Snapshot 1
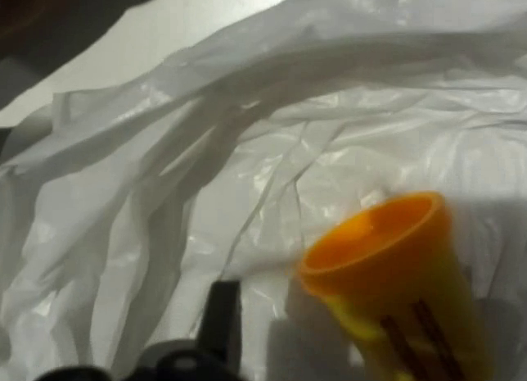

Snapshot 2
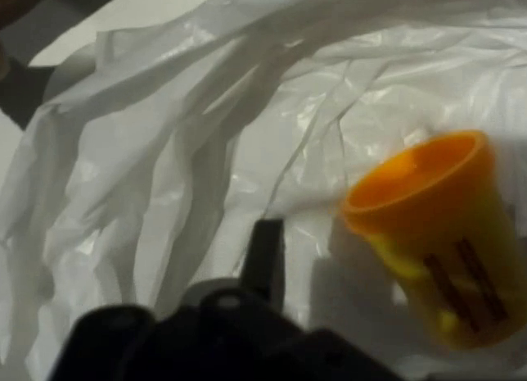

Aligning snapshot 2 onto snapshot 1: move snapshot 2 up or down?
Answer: down
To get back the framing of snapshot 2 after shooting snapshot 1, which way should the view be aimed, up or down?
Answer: down
